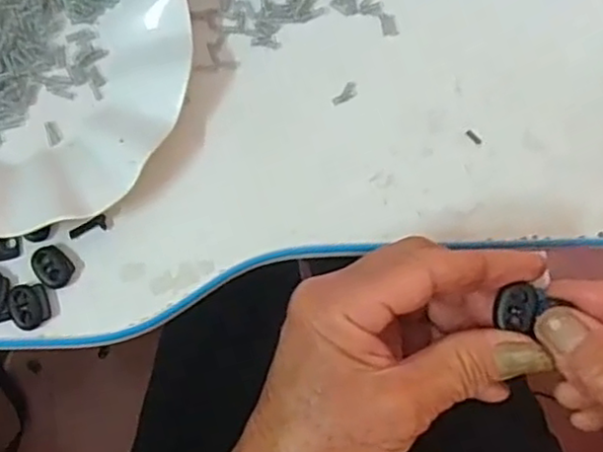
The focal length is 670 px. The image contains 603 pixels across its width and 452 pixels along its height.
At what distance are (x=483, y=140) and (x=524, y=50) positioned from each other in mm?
54

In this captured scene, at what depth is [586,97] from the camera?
36.8cm

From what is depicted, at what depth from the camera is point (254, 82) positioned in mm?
341

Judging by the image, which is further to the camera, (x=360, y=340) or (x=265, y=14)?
(x=265, y=14)

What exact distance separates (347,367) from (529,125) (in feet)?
0.568

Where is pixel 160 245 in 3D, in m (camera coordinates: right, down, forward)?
(-0.069, 0.009, 0.314)

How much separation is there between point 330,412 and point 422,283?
2.32 inches

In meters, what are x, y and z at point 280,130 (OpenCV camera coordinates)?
(-0.012, -0.047, 0.336)

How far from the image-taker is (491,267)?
0.882ft

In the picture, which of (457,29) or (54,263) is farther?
(457,29)

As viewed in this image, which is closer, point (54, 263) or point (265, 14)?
point (54, 263)

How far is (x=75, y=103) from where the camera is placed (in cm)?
32.0

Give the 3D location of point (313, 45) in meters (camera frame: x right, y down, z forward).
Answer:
(0.003, -0.092, 0.351)

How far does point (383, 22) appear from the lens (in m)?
0.360

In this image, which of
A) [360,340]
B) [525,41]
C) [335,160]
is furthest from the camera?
[525,41]

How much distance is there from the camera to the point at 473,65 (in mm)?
361

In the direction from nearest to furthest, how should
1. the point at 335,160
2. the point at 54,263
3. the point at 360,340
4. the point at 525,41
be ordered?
the point at 360,340 → the point at 54,263 → the point at 335,160 → the point at 525,41

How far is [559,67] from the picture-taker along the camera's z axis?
37.0 centimetres

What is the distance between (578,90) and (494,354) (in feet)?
0.538

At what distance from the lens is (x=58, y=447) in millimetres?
905

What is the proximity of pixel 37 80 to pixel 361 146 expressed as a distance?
6.51 inches

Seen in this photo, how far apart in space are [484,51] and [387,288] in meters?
0.163

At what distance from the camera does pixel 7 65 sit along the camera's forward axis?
0.315 m
